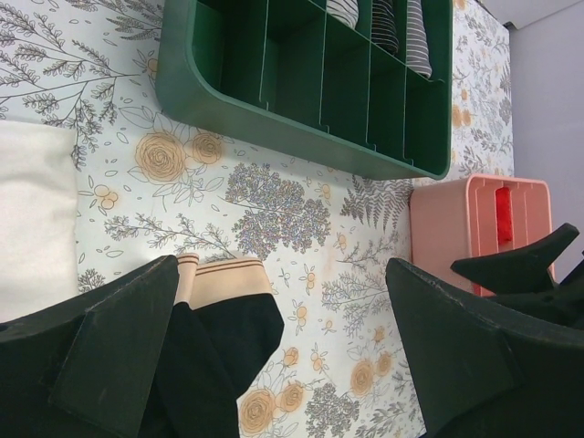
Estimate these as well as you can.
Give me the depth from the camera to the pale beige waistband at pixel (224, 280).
28.4cm
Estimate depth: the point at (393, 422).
44.7cm
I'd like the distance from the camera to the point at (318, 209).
38.0cm
